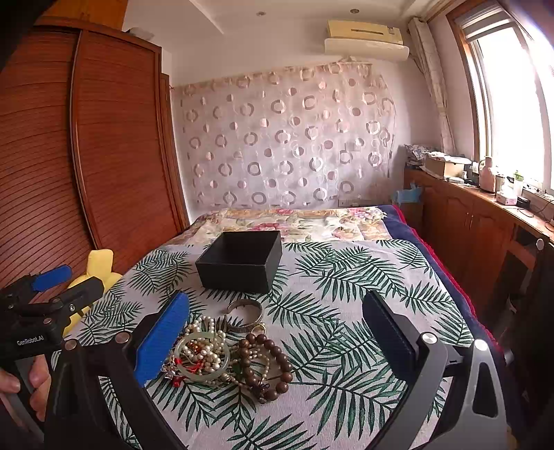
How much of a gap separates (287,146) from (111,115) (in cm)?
164.6

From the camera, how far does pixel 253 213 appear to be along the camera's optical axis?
159.1cm

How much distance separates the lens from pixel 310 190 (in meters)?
2.19

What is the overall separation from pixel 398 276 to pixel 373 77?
7.242ft

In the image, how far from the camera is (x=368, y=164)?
194.9 cm

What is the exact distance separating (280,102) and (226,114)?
58.4 centimetres

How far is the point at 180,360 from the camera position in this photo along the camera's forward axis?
0.704 feet

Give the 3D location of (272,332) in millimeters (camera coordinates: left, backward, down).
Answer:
(5, -269, 134)

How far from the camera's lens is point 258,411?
0.537 ft

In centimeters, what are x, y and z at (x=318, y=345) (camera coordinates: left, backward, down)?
(-5.3, -23.8, 14.1)

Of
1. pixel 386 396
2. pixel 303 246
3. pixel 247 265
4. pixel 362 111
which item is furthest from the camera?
pixel 362 111

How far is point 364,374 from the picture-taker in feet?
0.61

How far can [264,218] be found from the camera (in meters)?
1.50

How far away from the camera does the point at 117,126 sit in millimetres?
800

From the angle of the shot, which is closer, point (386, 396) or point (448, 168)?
point (386, 396)

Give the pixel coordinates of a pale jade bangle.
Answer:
(203,357)

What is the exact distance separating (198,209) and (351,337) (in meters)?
2.46

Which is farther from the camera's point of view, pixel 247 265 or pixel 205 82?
pixel 205 82
